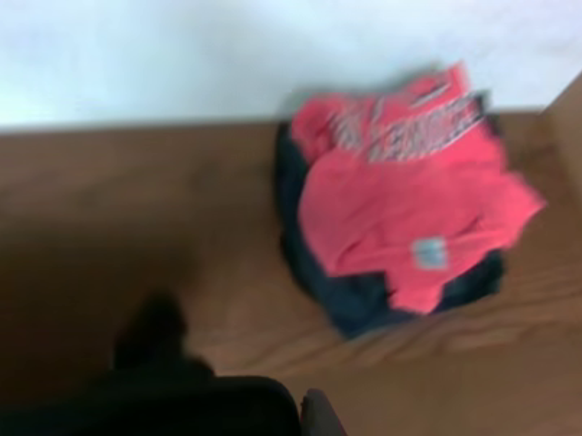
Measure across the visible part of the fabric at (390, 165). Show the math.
Actual span ~ 22.8 cm
Edge pixels: (347, 95), (458, 277)
Apparent span = sqrt((458 - 347)**2 + (277 - 95)**2) = 213 px
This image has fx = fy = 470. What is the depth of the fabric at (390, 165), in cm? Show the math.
Depth = focal length * actual span / apparent span = 470 * 22.8 / 213 = 50.3 cm
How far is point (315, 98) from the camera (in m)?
0.505
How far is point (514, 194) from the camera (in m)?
0.505
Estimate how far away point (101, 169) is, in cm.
59.2
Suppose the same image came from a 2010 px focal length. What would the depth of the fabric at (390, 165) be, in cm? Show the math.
Depth = focal length * actual span / apparent span = 2010 * 22.8 / 213 = 215.2 cm
